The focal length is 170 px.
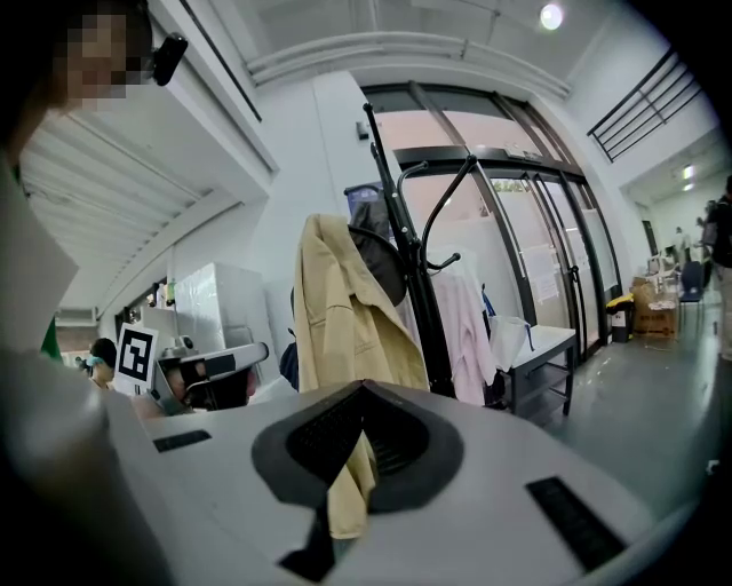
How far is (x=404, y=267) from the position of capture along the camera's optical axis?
14.17 inches

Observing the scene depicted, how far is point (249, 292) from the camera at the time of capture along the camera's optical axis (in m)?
0.887

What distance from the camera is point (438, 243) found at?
1.362 m

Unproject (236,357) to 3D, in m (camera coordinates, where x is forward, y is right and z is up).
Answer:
(0.165, -0.148, -0.072)

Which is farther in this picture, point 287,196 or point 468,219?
point 468,219

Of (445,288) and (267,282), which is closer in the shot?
(445,288)

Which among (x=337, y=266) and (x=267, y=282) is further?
(x=267, y=282)

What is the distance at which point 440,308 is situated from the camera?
81.0cm

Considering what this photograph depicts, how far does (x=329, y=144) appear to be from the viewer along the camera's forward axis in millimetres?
1192

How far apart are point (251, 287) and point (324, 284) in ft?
2.850

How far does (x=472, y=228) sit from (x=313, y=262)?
1615 millimetres

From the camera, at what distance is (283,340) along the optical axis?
3.367 ft

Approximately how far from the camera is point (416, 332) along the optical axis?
0.377 m

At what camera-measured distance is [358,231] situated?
0.356 m

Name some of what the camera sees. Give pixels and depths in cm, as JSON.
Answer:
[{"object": "pale pink garment", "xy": [463, 321], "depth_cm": 73.1}]

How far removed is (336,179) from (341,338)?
51.81 inches

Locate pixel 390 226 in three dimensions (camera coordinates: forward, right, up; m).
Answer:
(0.388, 0.060, 0.163)

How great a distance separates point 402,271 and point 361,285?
12.5cm
